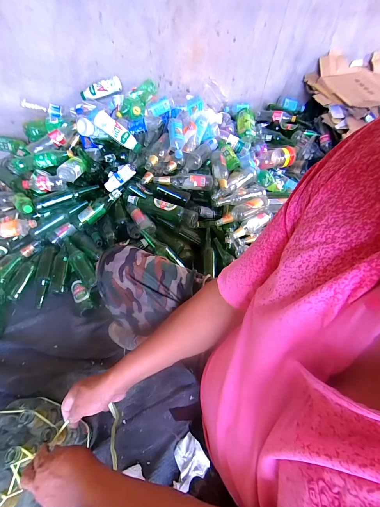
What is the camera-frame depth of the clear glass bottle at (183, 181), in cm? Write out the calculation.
Opposite edges: (153, 180), (213, 182)
Physical size across the line of sight ≈ 26.3 cm
Size in pixels = √((213 - 153)² + (182 - 180)²) = 60 px
Focal length ≈ 240 px
Depth = focal length · physical size / size in pixels = 240 · 26.3 / 60 = 105.2 cm
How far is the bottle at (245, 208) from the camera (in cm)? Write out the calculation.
Opposite edges: (215, 224), (268, 199)
Physical size across the line of sight ≈ 25.6 cm
Size in pixels = √((268 - 215)² + (224 - 199)²) = 59 px
Depth = focal length · physical size / size in pixels = 240 · 25.6 / 59 = 104.1 cm
